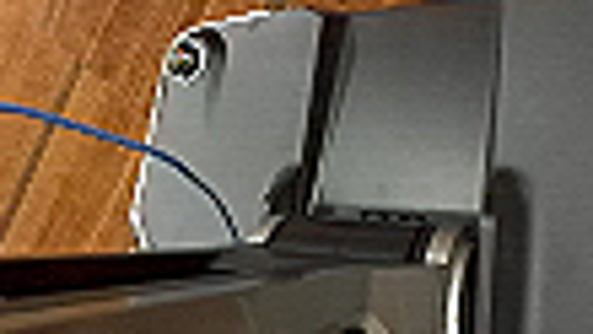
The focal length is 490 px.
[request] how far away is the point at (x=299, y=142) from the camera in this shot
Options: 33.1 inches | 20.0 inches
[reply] 20.0 inches
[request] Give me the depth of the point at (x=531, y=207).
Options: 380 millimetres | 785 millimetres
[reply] 380 millimetres
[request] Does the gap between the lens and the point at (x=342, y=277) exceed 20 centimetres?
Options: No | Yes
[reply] Yes
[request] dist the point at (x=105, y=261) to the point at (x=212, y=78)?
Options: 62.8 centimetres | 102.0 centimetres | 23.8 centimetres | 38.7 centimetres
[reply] 38.7 centimetres
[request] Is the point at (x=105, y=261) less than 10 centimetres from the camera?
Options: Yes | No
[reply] No
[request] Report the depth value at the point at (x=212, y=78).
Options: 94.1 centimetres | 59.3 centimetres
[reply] 59.3 centimetres
